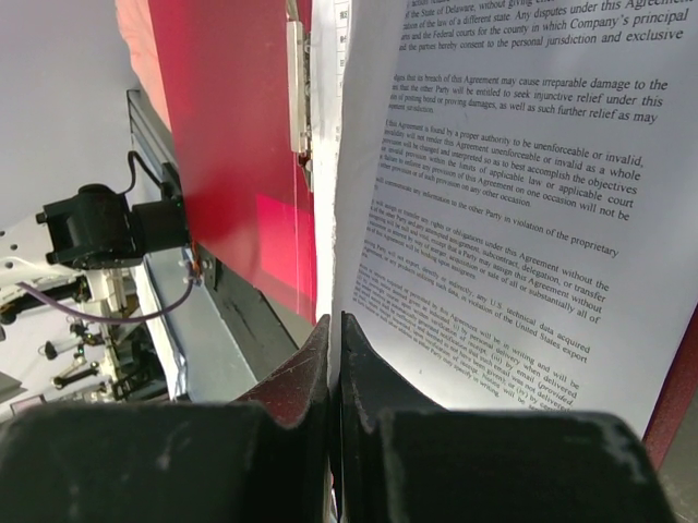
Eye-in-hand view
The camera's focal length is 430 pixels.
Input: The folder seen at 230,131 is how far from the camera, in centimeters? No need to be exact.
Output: 37
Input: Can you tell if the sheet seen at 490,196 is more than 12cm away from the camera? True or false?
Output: True.
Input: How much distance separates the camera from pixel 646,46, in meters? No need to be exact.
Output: 0.12
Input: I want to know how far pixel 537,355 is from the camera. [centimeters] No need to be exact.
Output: 18
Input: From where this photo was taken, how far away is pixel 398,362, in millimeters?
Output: 256
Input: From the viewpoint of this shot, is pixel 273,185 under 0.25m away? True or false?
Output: False.
